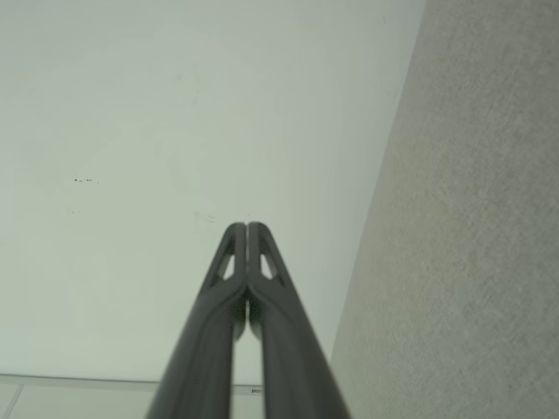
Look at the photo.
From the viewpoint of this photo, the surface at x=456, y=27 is 270 millimetres away.
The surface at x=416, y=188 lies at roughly 322 millimetres from the camera.
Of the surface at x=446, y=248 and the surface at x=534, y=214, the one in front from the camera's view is the surface at x=534, y=214.
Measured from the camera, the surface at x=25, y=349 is 848 millimetres away.
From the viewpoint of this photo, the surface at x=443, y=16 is 293 millimetres away.
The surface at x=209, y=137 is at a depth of 613 millimetres.
